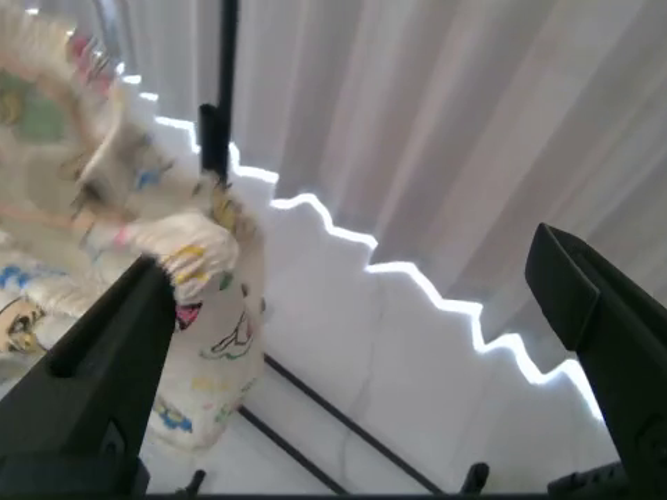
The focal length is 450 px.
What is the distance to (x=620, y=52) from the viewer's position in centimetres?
72.2

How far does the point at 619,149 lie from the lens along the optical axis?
0.810m

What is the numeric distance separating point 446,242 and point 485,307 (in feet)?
0.769

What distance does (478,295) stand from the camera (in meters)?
1.221

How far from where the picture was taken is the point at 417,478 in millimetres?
1051

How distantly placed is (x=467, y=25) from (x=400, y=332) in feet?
2.507

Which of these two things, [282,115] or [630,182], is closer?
[630,182]

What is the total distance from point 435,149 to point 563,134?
0.874 ft

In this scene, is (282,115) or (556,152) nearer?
(556,152)

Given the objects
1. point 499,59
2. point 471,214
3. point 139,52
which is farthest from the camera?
point 139,52

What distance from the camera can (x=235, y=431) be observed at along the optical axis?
3.399ft

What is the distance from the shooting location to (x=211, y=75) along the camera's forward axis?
50.33 inches

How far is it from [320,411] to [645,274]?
779mm

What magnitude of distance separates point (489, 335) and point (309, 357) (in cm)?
50.5

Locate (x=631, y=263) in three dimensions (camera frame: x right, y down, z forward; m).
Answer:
(0.617, 0.027, 0.925)

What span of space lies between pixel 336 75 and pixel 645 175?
2.188 ft

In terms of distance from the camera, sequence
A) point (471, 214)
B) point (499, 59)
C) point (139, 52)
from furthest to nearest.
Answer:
point (139, 52) > point (471, 214) > point (499, 59)

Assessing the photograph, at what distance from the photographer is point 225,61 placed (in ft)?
1.875

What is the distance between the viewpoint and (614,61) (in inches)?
28.85

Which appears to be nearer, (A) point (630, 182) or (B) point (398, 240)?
(A) point (630, 182)

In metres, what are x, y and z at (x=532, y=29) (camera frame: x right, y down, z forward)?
(0.346, -0.382, 0.773)

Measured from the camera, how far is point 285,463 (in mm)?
1017

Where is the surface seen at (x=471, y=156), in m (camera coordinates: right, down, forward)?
(0.303, -0.206, 0.986)
